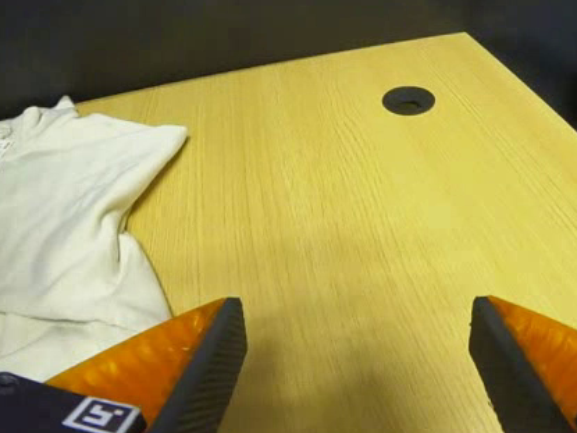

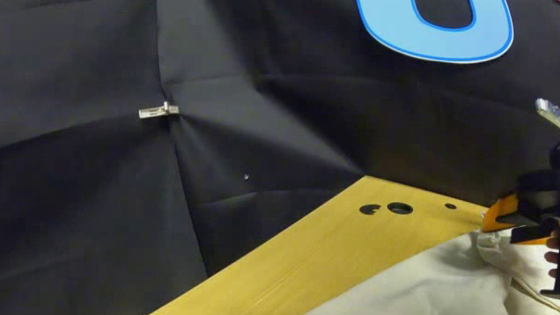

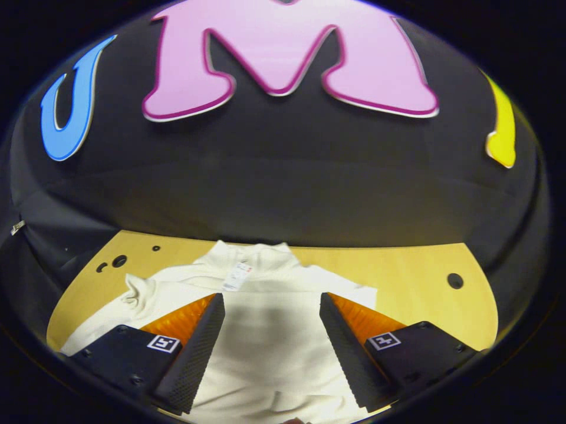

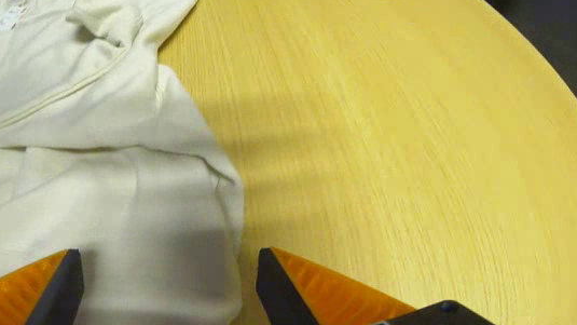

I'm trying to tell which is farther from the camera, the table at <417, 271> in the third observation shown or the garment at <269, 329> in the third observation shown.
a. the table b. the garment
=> a.
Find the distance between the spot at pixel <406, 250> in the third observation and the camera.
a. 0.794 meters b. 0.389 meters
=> b.
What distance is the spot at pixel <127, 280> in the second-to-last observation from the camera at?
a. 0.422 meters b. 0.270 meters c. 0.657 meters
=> b.
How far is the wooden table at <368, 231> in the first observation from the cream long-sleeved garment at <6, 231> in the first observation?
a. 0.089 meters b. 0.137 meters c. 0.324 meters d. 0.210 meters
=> c.
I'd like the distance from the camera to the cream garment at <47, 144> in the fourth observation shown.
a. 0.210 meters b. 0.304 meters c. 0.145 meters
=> a.
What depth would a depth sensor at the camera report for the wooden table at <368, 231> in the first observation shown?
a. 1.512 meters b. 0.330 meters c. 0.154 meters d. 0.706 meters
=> b.
